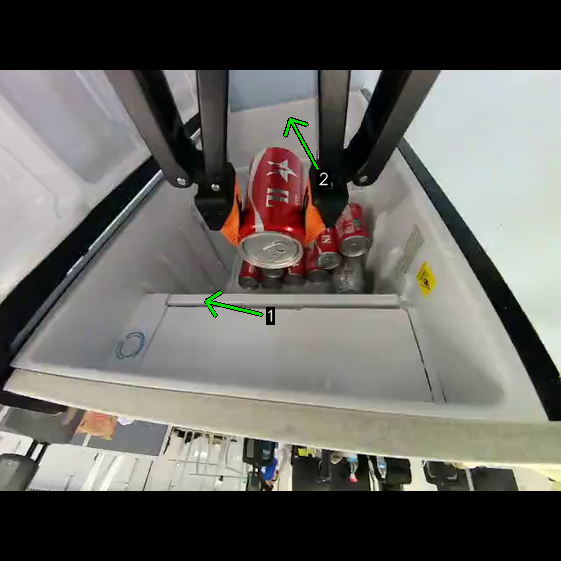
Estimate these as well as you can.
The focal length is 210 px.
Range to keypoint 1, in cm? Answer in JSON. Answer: {"result_cm": 31.4}
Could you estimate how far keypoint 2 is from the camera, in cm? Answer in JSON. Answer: {"result_cm": 60.4}
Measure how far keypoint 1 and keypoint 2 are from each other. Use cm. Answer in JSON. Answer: {"result_cm": 58.4}
